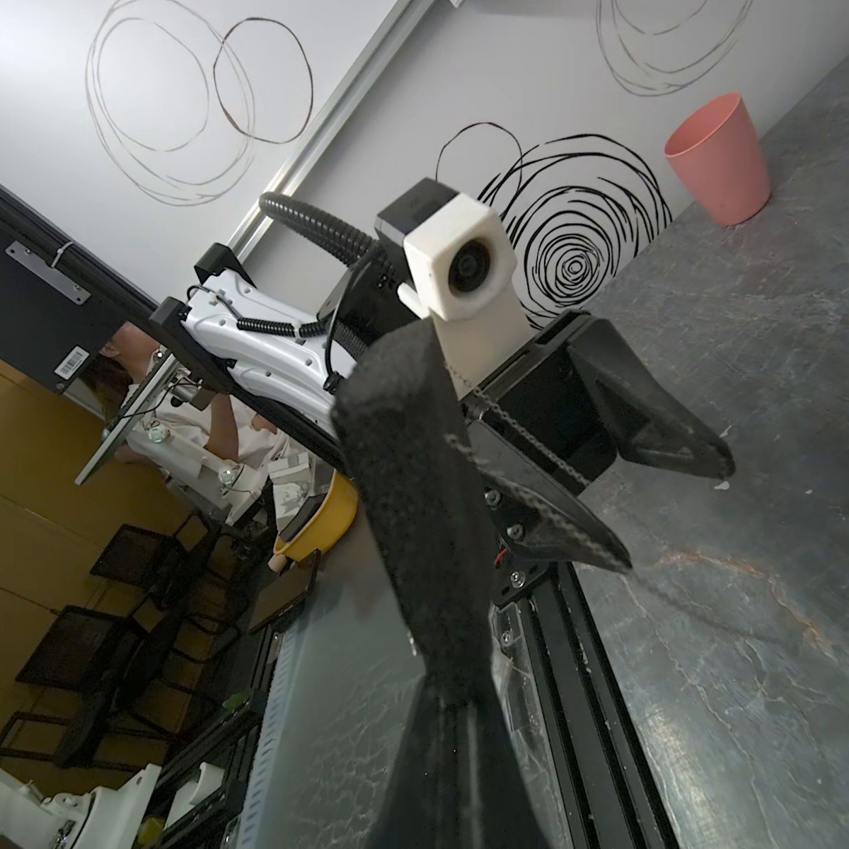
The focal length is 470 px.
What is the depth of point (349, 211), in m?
0.656
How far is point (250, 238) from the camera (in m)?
0.636
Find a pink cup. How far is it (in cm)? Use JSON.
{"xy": [714, 154], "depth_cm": 46.5}
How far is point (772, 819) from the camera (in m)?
0.239
